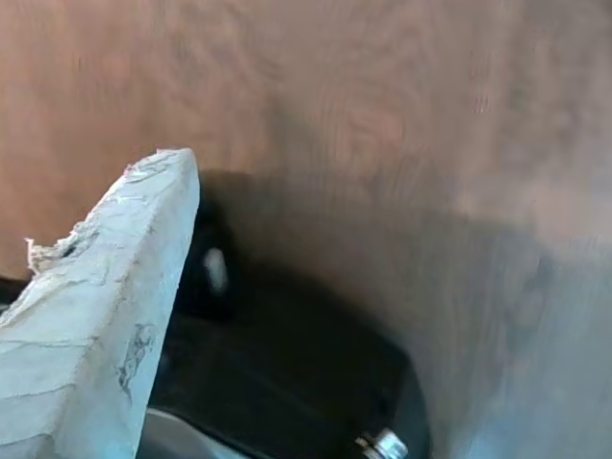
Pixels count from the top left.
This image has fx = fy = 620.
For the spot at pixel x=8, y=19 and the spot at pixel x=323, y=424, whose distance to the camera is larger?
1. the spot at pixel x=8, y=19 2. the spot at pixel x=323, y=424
1
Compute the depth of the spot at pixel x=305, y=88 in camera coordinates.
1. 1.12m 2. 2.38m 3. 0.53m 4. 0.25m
3
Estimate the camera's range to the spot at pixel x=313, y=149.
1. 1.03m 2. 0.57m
2
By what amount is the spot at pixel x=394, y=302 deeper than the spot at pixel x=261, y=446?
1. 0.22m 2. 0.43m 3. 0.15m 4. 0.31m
1
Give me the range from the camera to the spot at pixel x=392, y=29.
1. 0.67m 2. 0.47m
2
